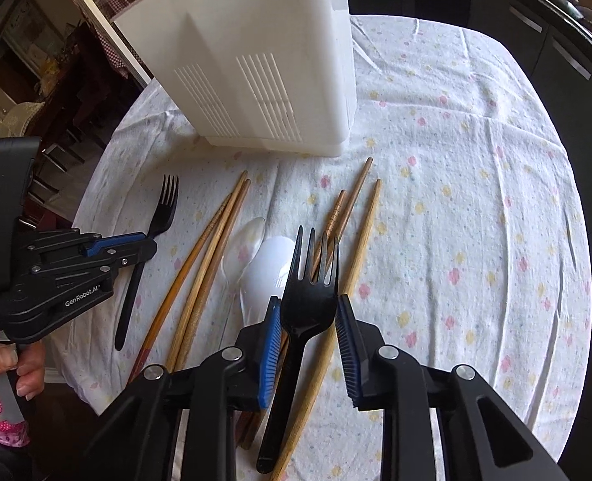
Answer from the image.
Query: Straight-line distance, the white slotted utensil holder at (x=266, y=71) to the chopsticks at (x=364, y=234)?
Result: Approximately 12cm.
Query: How far back is the white spoon at (x=266, y=268) relative to the white slotted utensil holder at (x=266, y=71), as seen by the camera?
Result: Around 5cm, I think.
Query: From the camera's point of view, which is nearer: the point at (x=152, y=71) or the point at (x=210, y=195)?
Result: The point at (x=152, y=71), I think.
